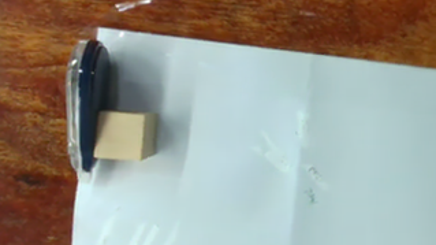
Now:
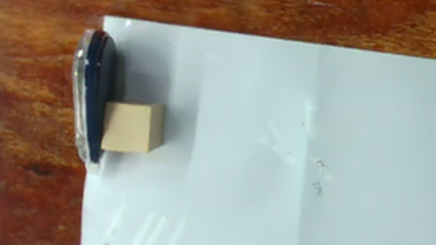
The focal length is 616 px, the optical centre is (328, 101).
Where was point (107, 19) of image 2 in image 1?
[100, 31]
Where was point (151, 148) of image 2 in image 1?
[143, 156]
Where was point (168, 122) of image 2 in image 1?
[161, 131]
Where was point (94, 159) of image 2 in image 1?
[86, 168]
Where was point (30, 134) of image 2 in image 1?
[22, 145]
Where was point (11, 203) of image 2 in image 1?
[1, 213]
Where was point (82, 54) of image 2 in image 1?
[76, 63]
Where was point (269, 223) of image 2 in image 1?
[263, 232]
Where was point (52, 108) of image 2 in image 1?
[44, 118]
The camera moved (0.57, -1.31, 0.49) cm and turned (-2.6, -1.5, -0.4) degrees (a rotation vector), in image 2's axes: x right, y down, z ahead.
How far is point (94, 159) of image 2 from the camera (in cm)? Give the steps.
In image 1: (86, 168)
Lens distortion: small
Corrected for the turn = (86, 168) rotated by (2.6, 1.5, 0.4) degrees = (105, 138)
Parallax in y = 138 - 159 = -21 px
Pixels from centre = 138 - 101 = 37 px
Depth = (focal length × move down - pixels from centre × move ahead) / parallax = (616 × (-1.31) - 37 × 0.49) / (-21) = (-806.96 - 18.13) / (-21) = -825.09 / (-21) = 39.3 cm
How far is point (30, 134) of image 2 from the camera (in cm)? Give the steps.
In image 1: (22, 145)
Lens distortion: small
Corrected for the turn = (22, 145) rotated by (2.6, 1.5, 0.4) degrees = (42, 115)
Parallax in y = 115 - 134 = -19 px
Pixels from centre = 115 - 101 = 14 px
Depth = (focal length × move down - pixels from centre × move ahead) / parallax = (616 × (-1.31) - 14 × 0.49) / (-19) = (-806.96 - 6.86) / (-19) = -813.82 / (-19) = 42.8 cm
